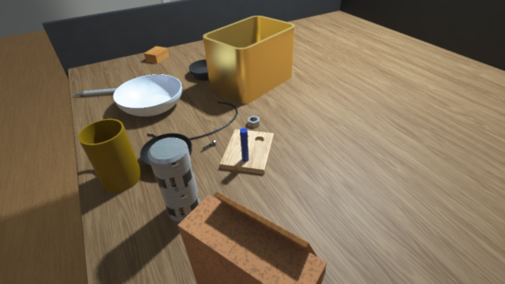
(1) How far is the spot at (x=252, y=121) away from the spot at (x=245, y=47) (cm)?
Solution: 16.2
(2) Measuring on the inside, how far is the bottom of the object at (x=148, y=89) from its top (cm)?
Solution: 4.2
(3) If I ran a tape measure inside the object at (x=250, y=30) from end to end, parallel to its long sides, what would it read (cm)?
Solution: 19.3
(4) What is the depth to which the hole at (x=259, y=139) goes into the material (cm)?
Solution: 0.8
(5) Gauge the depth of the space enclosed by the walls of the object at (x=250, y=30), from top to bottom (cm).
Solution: 13.1
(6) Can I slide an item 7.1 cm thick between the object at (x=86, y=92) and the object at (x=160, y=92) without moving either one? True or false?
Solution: False.
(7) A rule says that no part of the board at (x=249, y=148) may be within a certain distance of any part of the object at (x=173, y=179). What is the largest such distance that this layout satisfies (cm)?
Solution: 8.0
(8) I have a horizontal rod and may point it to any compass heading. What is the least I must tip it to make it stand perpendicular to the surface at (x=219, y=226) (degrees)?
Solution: 90
